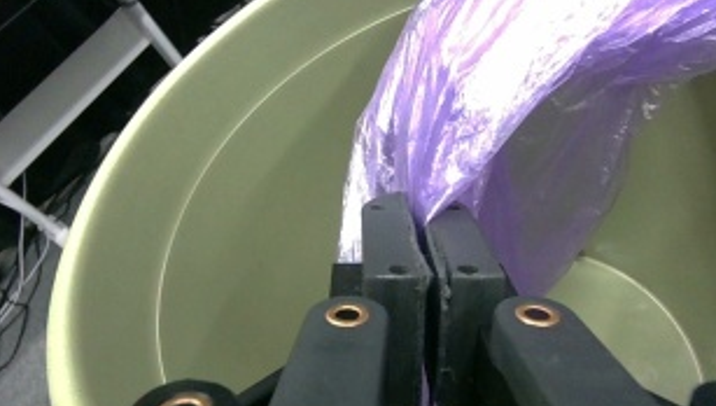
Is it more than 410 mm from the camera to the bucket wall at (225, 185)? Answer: Nope.
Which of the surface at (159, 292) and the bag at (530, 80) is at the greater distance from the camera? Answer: The surface at (159, 292).
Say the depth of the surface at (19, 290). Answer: 1656 mm.
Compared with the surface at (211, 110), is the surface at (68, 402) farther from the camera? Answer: Nope.
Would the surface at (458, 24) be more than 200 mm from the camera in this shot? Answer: Nope.
